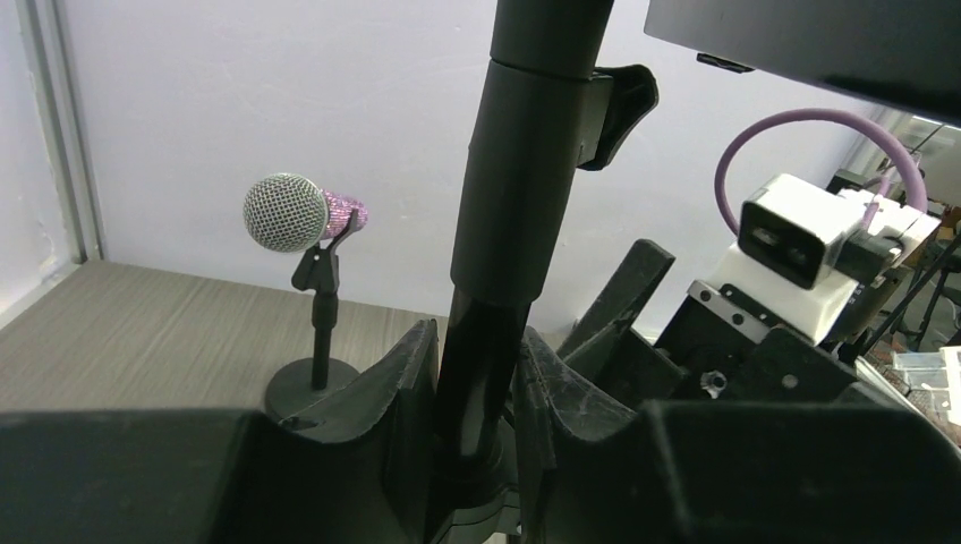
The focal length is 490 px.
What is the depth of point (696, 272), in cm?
74.8
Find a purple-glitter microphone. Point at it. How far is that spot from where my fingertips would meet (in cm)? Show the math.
Where the fingertips would meet: pixel (472, 334), depth: about 14.9 cm
Purple-glitter microphone: pixel (295, 214), depth: about 29.7 cm
Ahead = object depth - fingertip depth = 29.7 - 14.9 = 14.8 cm
Right of the fingertips: about -11.0 cm
Down from the fingertips: about -5.5 cm
Total distance = sqrt(ahead^2 + right^2 + down^2) = sqrt(14.8^2 + (-11.0)^2 + (-5.5)^2) = 19.2 cm
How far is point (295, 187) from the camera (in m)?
0.296
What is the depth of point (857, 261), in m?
0.202
